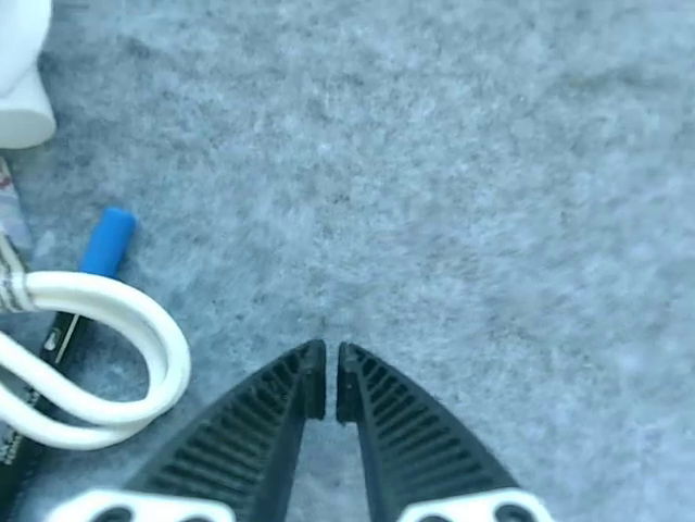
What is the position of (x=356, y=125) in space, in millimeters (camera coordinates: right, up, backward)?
(-1, 41, -147)

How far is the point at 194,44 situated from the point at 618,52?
0.129 metres

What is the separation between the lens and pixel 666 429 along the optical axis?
128mm

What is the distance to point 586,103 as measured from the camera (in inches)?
5.62

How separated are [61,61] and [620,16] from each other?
0.572 ft

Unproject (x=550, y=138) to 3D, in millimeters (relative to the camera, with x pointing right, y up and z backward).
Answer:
(55, 35, -142)

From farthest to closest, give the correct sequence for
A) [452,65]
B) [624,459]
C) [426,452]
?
[452,65]
[624,459]
[426,452]

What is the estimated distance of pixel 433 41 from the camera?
149 mm

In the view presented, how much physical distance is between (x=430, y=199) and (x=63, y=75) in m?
0.123

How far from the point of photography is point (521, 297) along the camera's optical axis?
13.6 cm

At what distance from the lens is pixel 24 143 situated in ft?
0.492

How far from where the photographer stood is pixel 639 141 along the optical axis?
0.140 meters

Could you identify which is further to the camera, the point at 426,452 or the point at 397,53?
the point at 397,53

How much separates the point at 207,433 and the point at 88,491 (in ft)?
0.232

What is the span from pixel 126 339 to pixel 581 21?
0.164 metres

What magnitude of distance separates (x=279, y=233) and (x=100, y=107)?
0.232ft

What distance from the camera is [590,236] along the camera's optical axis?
5.39 inches

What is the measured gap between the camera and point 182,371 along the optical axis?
130 millimetres

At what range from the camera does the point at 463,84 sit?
0.480 ft

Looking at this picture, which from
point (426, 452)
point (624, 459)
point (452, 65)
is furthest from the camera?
point (452, 65)

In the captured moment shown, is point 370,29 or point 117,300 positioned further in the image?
point 370,29

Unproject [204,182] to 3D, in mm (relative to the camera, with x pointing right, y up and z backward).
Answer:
(-47, 24, -147)

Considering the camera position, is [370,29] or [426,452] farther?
[370,29]
